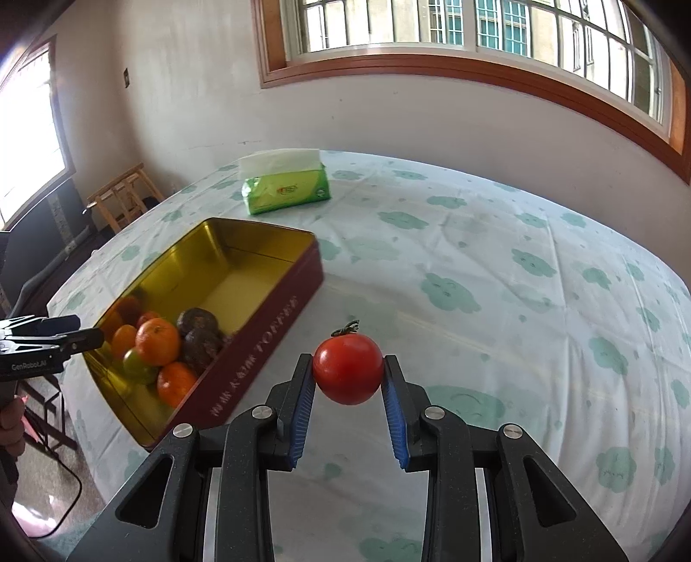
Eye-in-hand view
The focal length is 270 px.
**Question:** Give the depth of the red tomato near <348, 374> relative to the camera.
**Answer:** 10.1 cm.

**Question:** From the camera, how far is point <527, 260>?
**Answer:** 28.1 cm.

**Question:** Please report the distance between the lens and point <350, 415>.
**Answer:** 17.6 cm.

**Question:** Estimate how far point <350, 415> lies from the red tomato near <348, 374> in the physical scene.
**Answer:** 9.3 cm.

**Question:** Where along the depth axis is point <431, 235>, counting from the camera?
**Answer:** 32.3 cm.

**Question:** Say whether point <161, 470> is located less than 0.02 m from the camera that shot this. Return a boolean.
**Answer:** False

